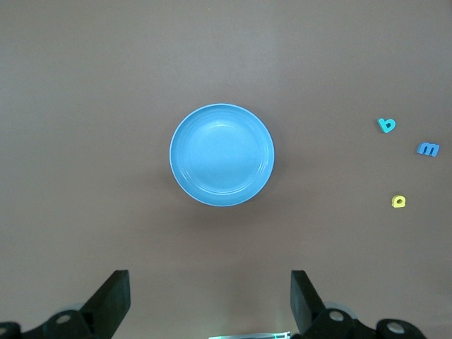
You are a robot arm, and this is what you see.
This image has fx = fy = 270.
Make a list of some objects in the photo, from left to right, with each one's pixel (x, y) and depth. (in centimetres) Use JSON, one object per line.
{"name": "blue plate", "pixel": [221, 155], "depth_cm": 53.5}
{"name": "blue letter m", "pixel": [426, 148], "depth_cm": 53.4}

